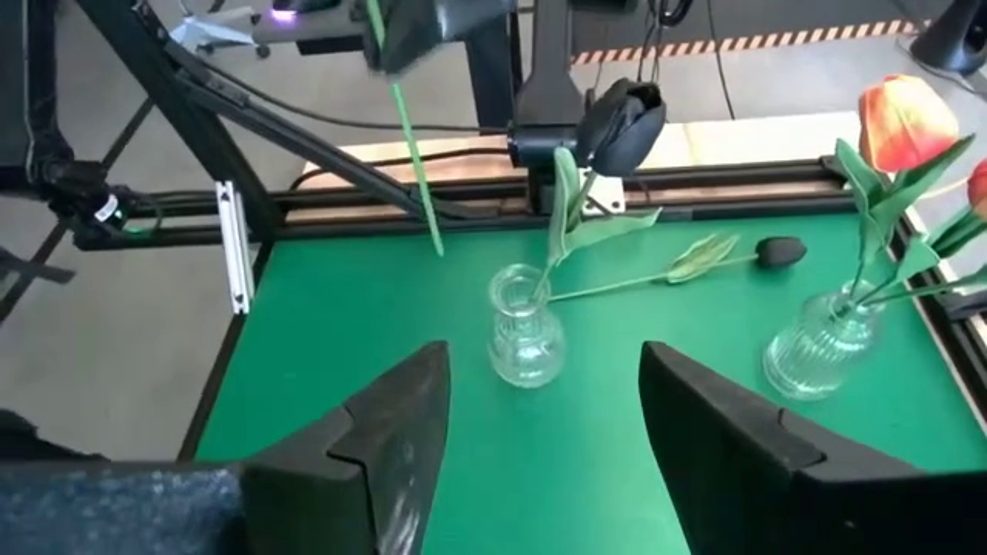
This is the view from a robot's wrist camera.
> Quick one: gripper-relative move to the dark tulip at (622, 124), all three components?
right by 0.042 meters, up by 0.043 meters, forward by 0.128 meters
